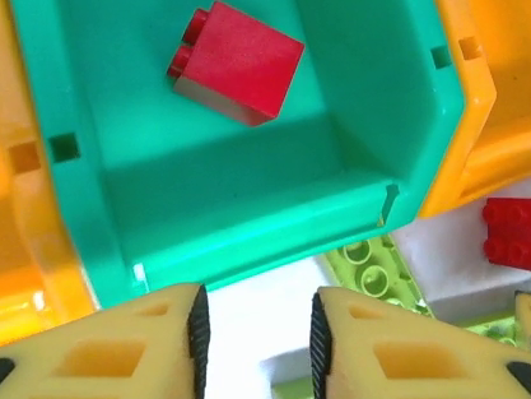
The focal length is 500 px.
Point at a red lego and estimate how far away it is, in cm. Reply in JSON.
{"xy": [236, 63], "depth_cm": 18.3}
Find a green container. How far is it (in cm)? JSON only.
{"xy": [27, 45], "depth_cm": 12.4}
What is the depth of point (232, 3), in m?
0.220
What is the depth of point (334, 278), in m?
0.219
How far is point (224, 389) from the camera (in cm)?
20.3
